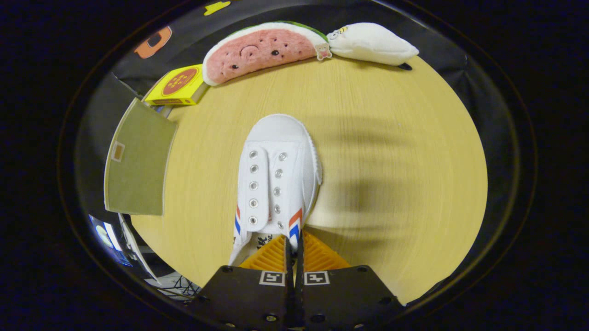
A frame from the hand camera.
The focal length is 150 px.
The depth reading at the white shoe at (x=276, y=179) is 0.141 m.
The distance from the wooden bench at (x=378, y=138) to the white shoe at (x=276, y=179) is 0.137 m.
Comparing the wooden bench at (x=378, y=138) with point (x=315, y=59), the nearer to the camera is the wooden bench at (x=378, y=138).
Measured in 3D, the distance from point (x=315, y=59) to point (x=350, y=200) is 0.341 m.
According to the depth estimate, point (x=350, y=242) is 0.138 m from the camera.
